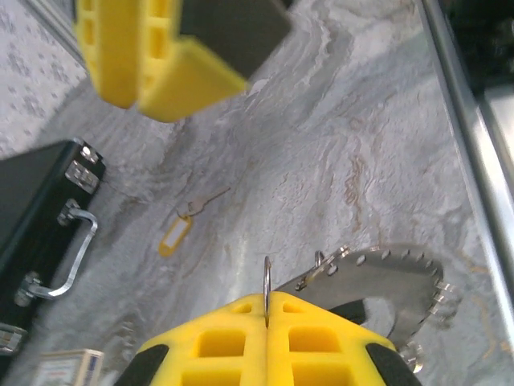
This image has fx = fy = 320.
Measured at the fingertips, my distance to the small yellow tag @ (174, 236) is 0.250 m.
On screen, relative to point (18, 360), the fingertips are higher.
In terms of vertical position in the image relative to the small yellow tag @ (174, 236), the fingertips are further down.
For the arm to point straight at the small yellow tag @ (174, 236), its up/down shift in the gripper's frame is 0.109 m down.
